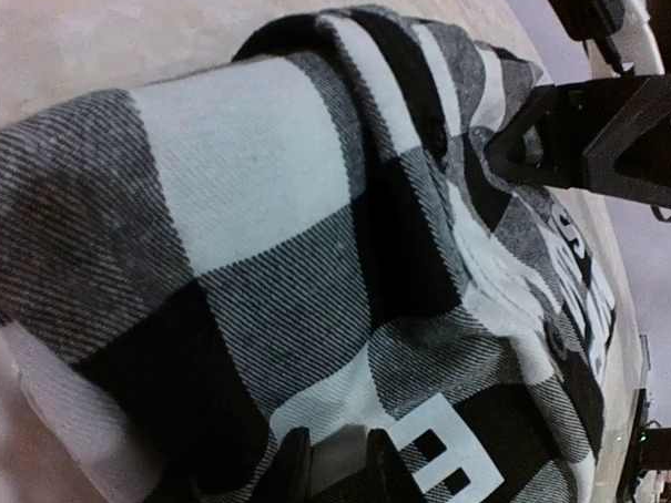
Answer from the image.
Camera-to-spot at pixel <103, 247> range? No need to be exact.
Roughly 5 centimeters.
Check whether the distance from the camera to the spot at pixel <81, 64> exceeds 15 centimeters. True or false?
False.
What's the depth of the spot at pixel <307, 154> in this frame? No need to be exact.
Roughly 7 centimeters.
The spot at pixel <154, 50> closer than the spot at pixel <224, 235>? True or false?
False.
